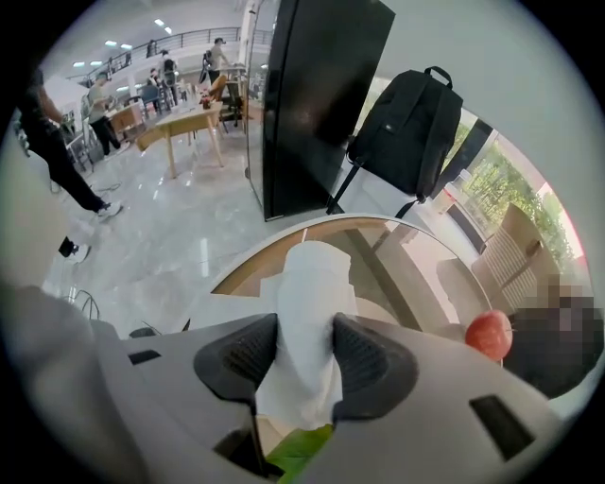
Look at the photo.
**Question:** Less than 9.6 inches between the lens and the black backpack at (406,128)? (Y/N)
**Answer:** N

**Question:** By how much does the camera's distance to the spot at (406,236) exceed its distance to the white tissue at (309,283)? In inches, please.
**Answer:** 5.3 inches, approximately.

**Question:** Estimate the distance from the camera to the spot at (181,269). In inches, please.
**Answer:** 21.7 inches or so.

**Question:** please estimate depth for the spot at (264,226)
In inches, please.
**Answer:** Around 31.1 inches.

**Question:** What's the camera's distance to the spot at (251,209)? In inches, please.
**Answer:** Around 33.3 inches.

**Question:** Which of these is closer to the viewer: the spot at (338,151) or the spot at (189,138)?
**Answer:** The nearer one is the spot at (338,151).

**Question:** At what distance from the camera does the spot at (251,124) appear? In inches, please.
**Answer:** Close to 22.4 inches.

